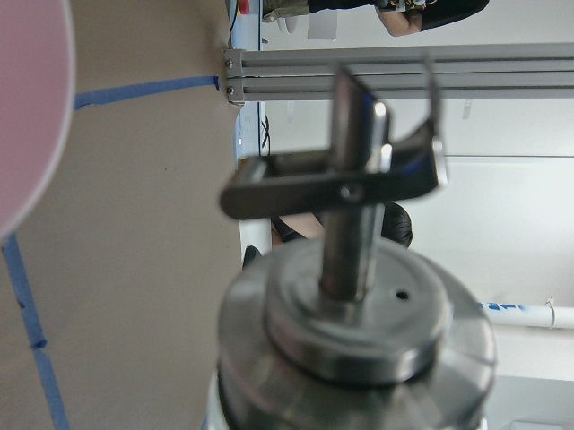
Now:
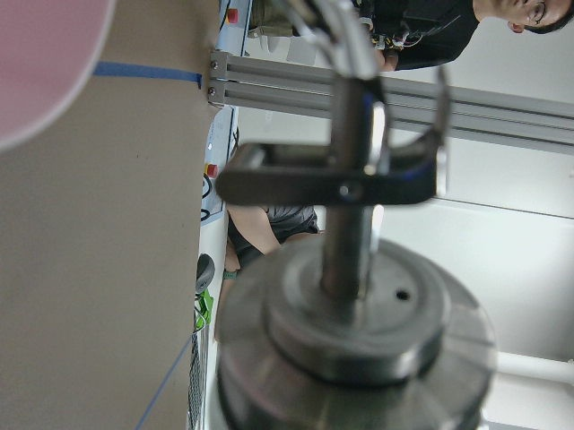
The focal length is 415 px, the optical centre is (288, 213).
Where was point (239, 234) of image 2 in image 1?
[281, 222]
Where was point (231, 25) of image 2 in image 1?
[244, 16]
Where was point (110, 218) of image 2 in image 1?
[148, 233]
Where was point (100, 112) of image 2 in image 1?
[121, 135]
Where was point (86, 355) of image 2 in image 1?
[145, 364]
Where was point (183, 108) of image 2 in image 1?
[204, 113]
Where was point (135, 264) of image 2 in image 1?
[180, 272]
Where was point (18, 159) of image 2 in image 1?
[50, 197]
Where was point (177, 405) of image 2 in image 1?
hidden
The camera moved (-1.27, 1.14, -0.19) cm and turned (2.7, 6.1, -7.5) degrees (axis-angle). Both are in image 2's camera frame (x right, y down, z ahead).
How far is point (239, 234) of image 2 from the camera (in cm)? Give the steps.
In image 1: (281, 222)
Lens distortion: small
With the camera's turn undone = (281, 222) rotated by (-2.7, -6.1, 7.5) degrees = (234, 238)
Disparity in x = 234 - 239 = -5 px, too small to triangulate
Depth by eye ~ 141.8 cm
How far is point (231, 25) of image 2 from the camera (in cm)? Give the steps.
In image 1: (244, 16)
Lens distortion: small
With the camera's turn undone = (244, 16) rotated by (-2.7, -6.1, 7.5) degrees = (225, 30)
Disparity in x = 225 - 231 = -6 px, too small to triangulate
Depth by eye ~ 89.2 cm
